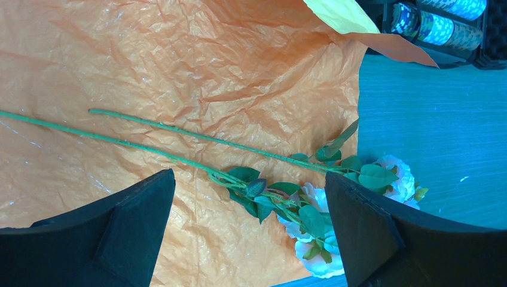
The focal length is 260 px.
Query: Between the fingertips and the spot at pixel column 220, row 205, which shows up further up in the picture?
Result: In the picture, the fingertips appear further up.
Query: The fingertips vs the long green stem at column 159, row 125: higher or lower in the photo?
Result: The fingertips are lower in the photo.
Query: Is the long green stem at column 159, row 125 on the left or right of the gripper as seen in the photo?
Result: Left, that's it.
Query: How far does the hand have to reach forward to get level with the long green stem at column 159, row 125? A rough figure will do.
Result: Roughly 5in ahead of the tips.
